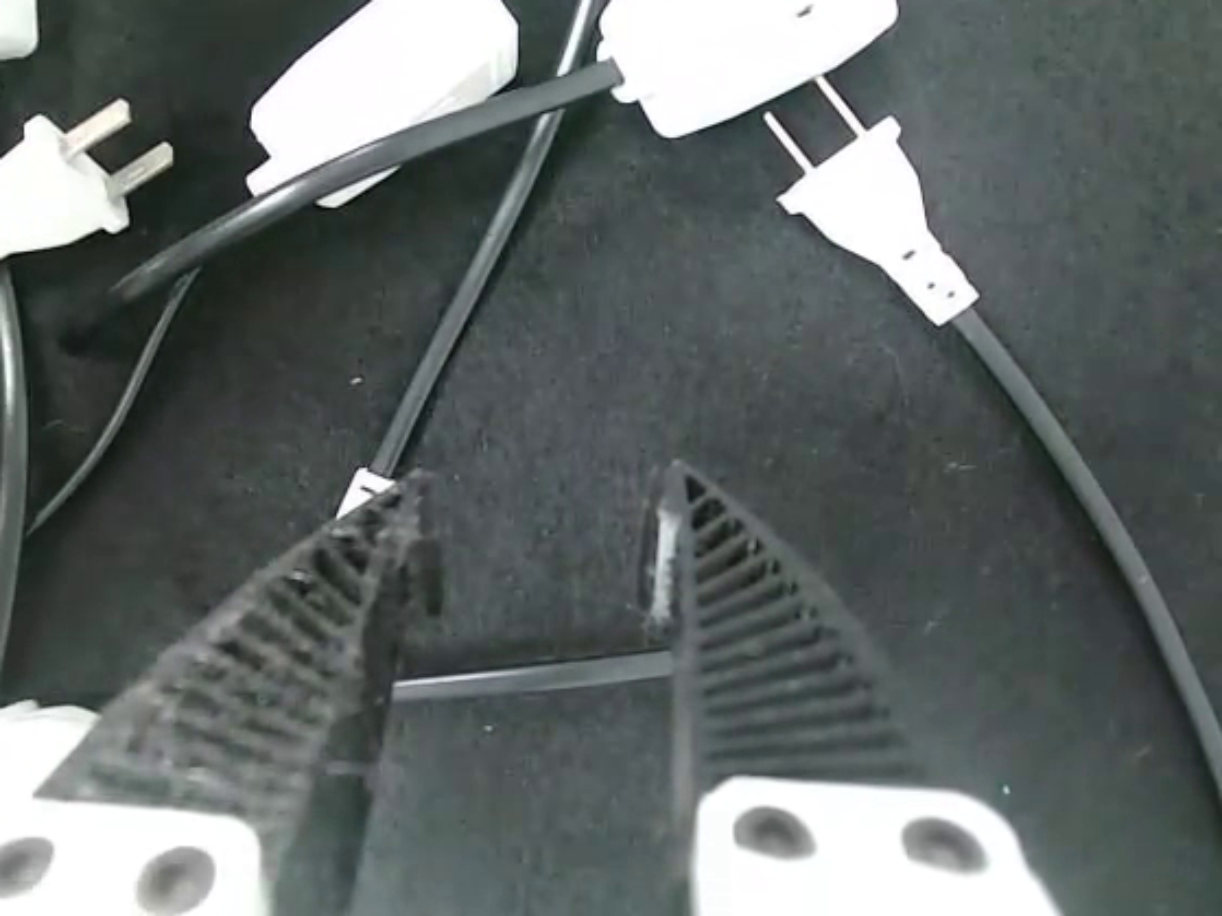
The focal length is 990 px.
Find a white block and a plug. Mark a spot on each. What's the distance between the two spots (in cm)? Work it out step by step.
White block: at (388, 75), depth: about 17.4 cm
Plug: at (877, 200), depth: about 18.7 cm
Gap across the image: about 9.3 cm
Depth gap = 18.7 - 17.4 = 1.3 cm
Distance = sqrt(gap across the image^2 + depth gap^2) = sqrt(9.3^2 + 1.3^2) = 9.4 cm
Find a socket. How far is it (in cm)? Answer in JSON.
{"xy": [753, 9], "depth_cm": 17.6}
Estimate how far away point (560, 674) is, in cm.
19.5
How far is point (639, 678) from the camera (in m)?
0.195
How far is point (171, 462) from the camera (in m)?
0.199
